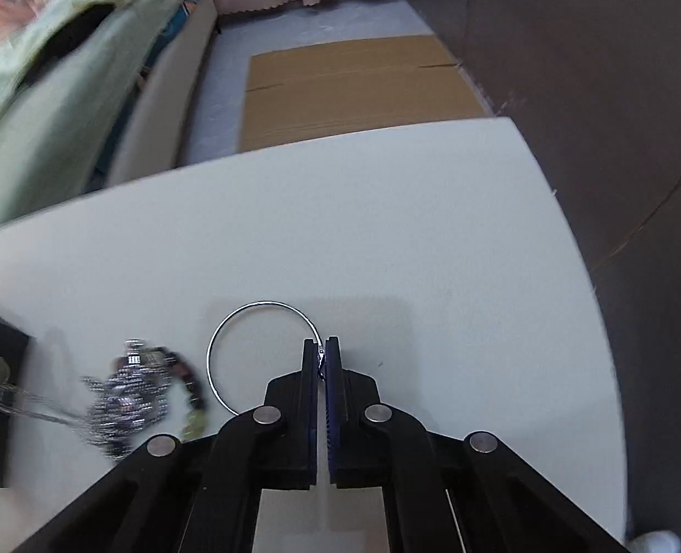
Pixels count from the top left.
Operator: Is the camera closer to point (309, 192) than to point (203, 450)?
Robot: no
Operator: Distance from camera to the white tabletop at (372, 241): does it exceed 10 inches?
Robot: no
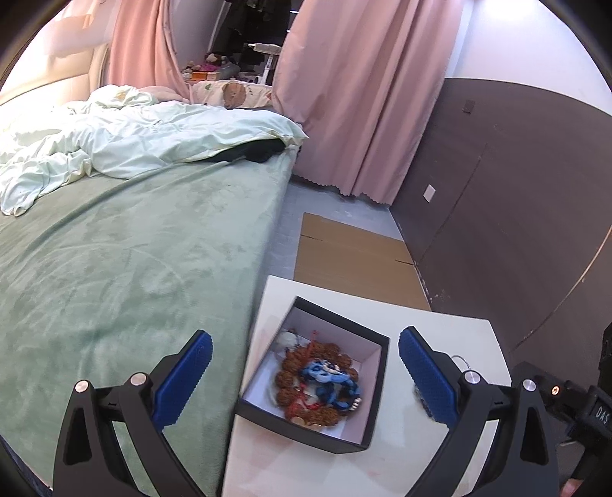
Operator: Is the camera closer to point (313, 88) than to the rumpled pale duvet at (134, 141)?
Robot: no
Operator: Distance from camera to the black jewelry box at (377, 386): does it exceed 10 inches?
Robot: no
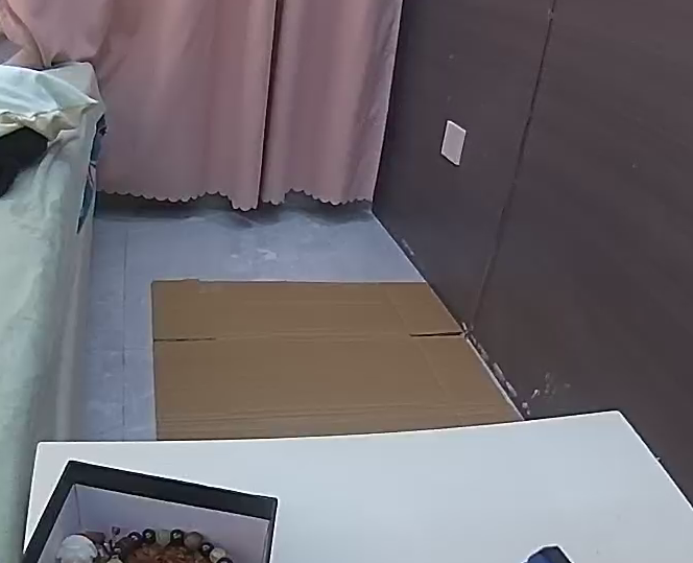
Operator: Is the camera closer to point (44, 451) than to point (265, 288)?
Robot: yes
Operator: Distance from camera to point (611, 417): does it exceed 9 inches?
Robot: yes
